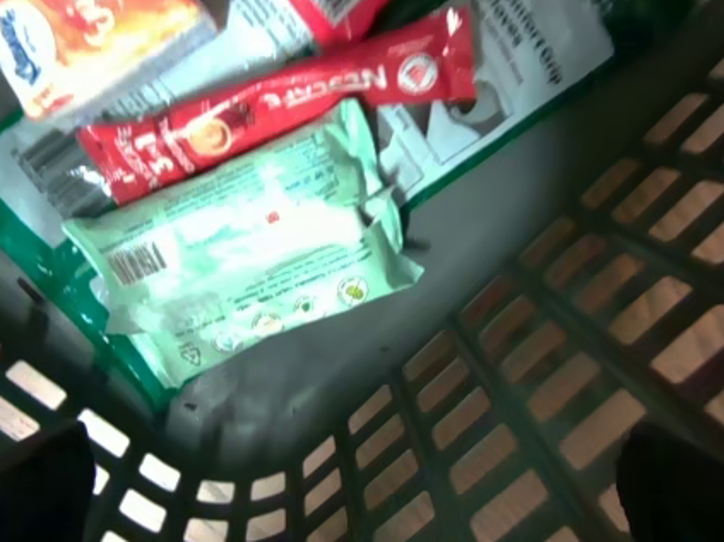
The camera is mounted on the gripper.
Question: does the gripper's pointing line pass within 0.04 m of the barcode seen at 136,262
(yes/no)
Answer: no

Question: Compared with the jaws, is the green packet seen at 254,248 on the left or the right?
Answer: left

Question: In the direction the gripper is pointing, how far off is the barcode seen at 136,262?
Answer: 12.8 cm

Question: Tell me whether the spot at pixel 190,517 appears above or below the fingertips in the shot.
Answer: below

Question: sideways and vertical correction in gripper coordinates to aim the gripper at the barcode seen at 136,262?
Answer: 8.6 cm left / 2.8 cm down

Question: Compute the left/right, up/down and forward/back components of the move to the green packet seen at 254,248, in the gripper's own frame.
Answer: 3.8 cm left / 2.3 cm down / 12.9 cm forward

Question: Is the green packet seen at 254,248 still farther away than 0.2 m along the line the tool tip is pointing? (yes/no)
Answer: no

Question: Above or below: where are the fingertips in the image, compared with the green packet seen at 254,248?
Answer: below

